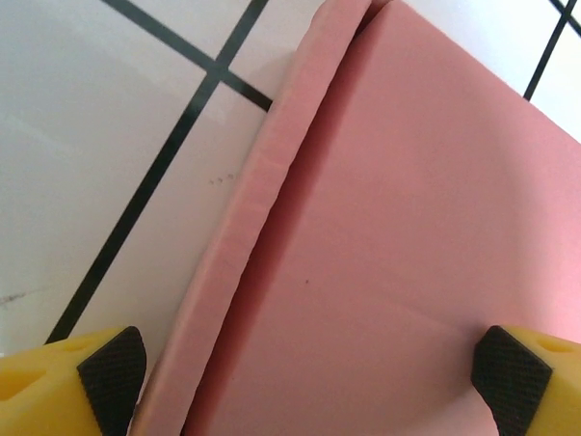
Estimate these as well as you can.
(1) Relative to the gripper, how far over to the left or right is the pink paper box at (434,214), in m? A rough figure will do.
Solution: right: 0.03 metres
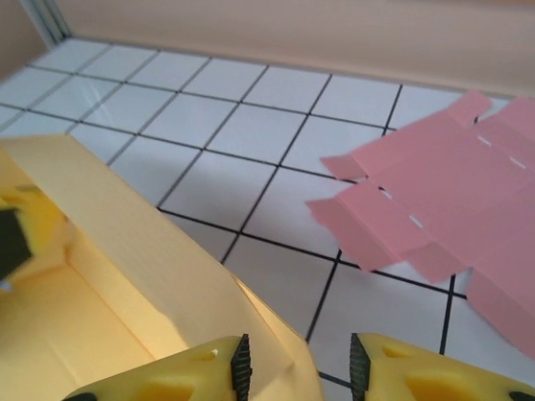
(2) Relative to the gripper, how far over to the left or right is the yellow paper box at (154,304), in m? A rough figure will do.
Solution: left: 0.05 metres
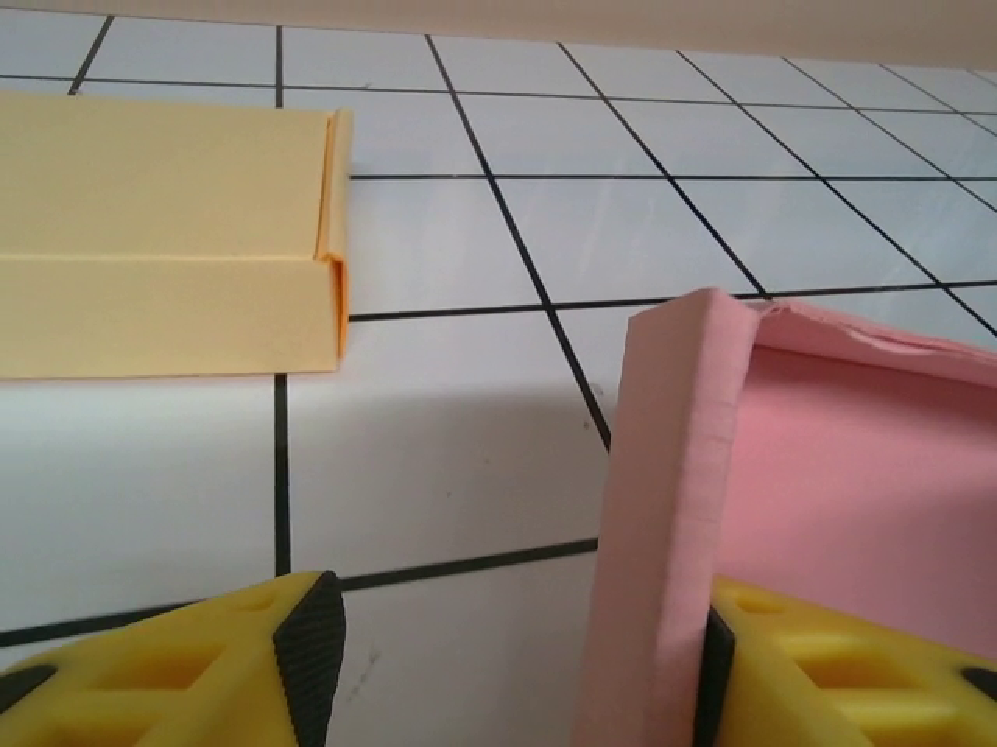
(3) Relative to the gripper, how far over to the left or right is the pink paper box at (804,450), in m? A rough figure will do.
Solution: right: 0.06 metres
